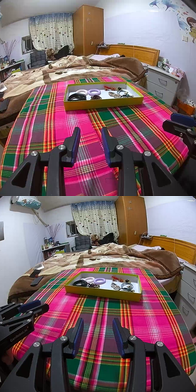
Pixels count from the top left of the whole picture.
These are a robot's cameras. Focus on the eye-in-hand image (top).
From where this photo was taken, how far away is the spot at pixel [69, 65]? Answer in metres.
1.145 metres

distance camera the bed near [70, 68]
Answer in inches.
45.1 inches

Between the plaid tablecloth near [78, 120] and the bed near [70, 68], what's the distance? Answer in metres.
1.059 metres

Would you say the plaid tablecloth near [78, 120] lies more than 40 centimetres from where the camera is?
no

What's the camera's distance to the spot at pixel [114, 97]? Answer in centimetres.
36.0 centimetres

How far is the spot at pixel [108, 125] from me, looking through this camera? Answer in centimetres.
23.4 centimetres

